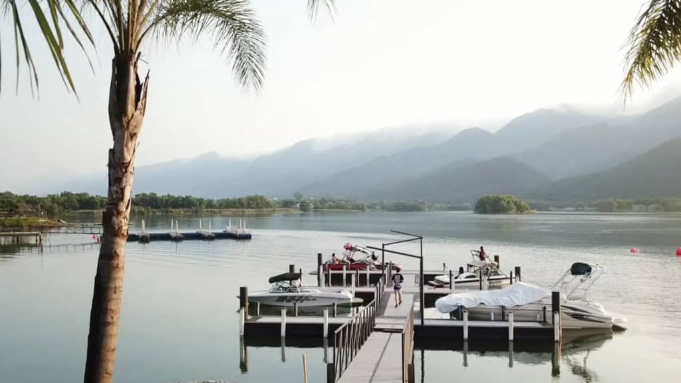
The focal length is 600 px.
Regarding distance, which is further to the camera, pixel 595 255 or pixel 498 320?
pixel 595 255

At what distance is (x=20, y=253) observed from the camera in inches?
2491

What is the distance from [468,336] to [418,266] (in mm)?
31057

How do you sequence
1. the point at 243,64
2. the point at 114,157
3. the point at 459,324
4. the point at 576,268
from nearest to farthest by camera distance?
the point at 114,157 < the point at 243,64 < the point at 459,324 < the point at 576,268

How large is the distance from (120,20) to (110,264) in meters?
3.52

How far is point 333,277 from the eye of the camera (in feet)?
137

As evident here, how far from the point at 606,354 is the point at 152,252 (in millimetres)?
54896

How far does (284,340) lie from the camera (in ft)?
74.5

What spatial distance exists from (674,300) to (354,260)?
20.4 metres

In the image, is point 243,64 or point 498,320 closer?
point 243,64

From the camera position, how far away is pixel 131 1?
8.75m

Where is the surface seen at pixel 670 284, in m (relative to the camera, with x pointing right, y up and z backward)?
(23.27, -6.59, -41.97)

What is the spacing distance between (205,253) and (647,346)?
51565mm

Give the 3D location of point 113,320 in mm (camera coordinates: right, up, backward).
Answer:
(-3293, -1875, -8633)

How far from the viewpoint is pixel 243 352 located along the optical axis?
22.4 meters

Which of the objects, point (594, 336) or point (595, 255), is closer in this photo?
point (594, 336)

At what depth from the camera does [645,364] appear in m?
21.5

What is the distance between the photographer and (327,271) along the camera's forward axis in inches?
1596

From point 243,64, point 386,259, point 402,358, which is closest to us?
point 243,64

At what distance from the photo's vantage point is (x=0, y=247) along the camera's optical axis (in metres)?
69.1

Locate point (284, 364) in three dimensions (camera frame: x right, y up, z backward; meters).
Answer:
(-1.95, -6.06, -20.92)

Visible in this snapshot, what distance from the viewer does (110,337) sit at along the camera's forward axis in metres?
8.63

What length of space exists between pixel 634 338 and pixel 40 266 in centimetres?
4678
